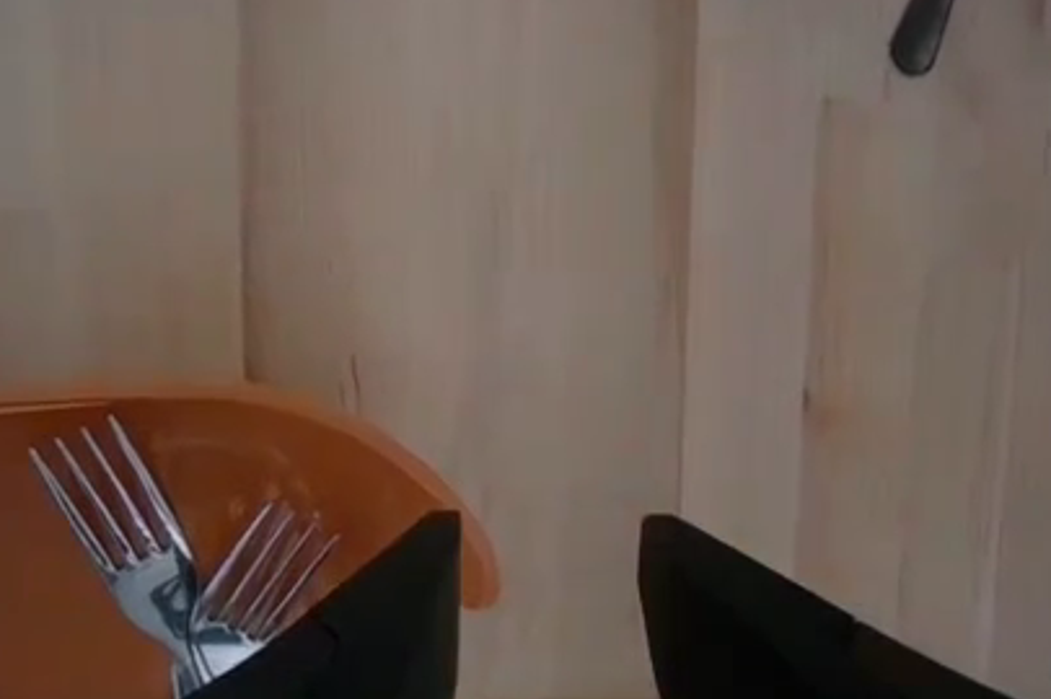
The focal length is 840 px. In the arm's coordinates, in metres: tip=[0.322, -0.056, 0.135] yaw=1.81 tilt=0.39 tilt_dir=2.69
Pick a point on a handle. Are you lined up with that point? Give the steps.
Handle: at (917, 40)
Going straight down, the gripper lands at: (402, 457)
Gap right in the picture ≈ 0.179 m
Gap up in the picture ≈ 0.138 m
Picture right, in the arm's axes = (cos(yaw), sin(yaw)) = (cos(1.81), sin(1.81)) = (-0.237, 0.972)
Picture up, in the arm's axes = (-sin(yaw), cos(yaw)) = (-0.972, -0.237)
Move = gap right · picture right + gap up · picture up = 0.179 · (-0.237, 0.972) + 0.138 · (-0.972, -0.237) = (-0.177, 0.141) m
Target = tip + move = (0.322, -0.056) + (-0.177, 0.141) = (0.145, 0.085) m
Distance to move = √((-0.177)² + 0.141²) = 0.226 m
Lined up (within 0.02 m)? 0.226 ≥ 0.02, so no
